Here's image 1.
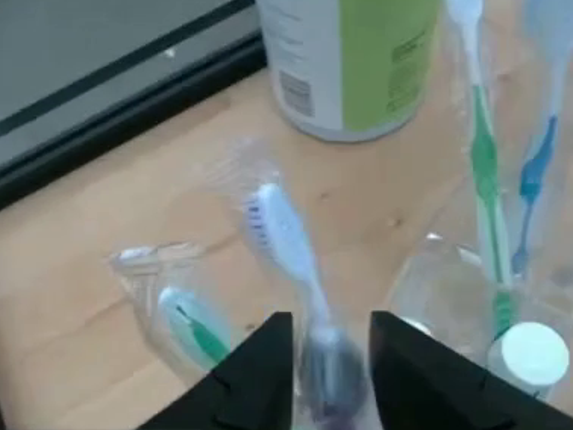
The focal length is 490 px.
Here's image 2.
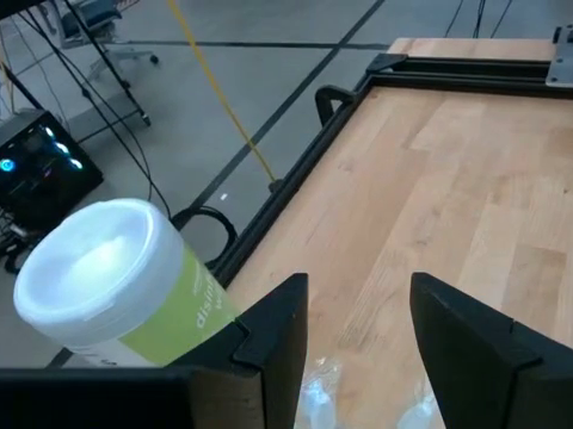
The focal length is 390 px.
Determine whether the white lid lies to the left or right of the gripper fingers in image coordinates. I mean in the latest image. left
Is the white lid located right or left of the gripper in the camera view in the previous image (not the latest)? right
